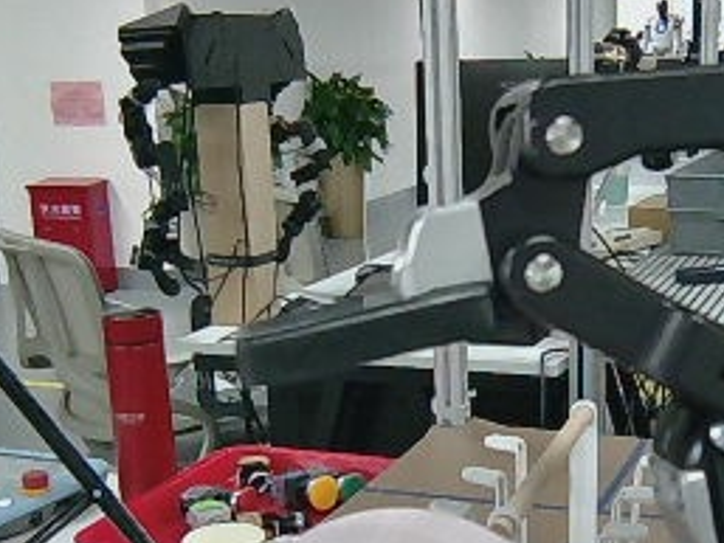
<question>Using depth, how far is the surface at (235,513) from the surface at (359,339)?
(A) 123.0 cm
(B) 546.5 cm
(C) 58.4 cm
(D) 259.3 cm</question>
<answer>A</answer>
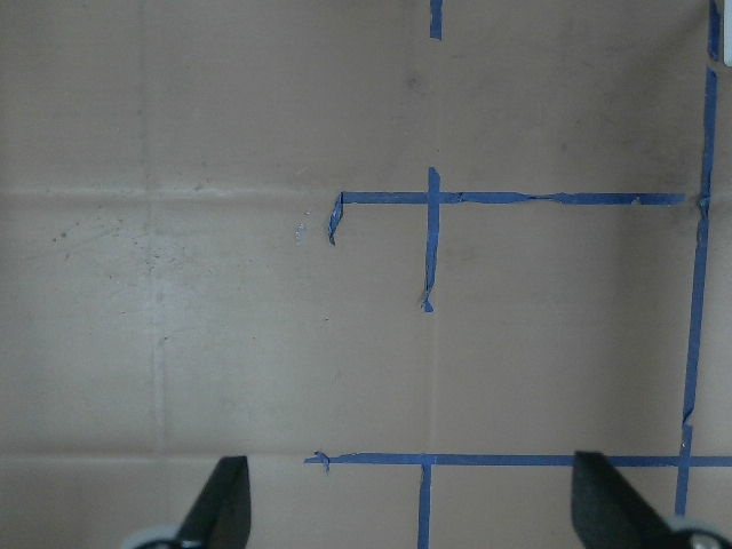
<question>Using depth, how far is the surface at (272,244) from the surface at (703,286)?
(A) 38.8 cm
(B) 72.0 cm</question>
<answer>A</answer>
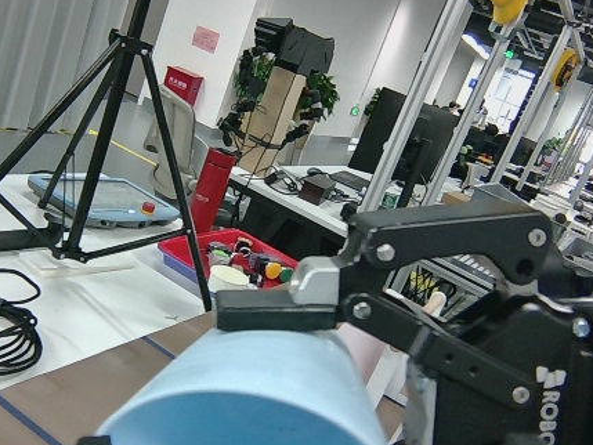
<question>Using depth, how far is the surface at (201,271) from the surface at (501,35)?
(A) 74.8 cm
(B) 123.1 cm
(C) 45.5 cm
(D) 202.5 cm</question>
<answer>B</answer>
